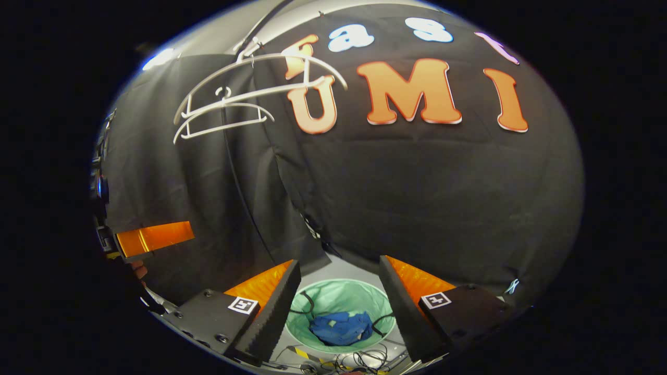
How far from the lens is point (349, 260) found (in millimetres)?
1042

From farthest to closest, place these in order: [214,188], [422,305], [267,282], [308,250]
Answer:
[308,250], [214,188], [267,282], [422,305]

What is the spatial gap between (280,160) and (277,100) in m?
0.429

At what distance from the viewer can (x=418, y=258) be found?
750 mm

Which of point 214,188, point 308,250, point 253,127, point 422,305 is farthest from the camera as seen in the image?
point 308,250

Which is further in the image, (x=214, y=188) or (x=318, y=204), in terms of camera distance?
(x=318, y=204)

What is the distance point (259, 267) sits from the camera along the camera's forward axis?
90.8 cm

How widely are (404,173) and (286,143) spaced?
69.9 cm

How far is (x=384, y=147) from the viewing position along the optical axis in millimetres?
638

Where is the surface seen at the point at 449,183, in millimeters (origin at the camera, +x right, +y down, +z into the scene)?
(451, -38, 539)

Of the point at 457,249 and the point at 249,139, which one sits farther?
the point at 249,139

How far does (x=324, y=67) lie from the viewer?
56.2 centimetres

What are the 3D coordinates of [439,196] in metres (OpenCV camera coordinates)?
(0.428, 0.021, 0.584)

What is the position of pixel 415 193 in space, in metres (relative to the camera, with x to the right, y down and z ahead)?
(0.338, 0.009, 0.644)

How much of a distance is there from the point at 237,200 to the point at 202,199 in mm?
217

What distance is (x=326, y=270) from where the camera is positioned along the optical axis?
3.297ft

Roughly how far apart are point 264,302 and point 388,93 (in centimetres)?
70.6

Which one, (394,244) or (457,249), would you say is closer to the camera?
(457,249)

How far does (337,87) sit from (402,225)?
0.776 metres

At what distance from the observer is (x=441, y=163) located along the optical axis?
53.1 cm

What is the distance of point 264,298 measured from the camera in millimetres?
78

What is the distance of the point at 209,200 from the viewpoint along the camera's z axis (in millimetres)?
722

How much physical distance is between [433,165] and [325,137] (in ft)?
1.693
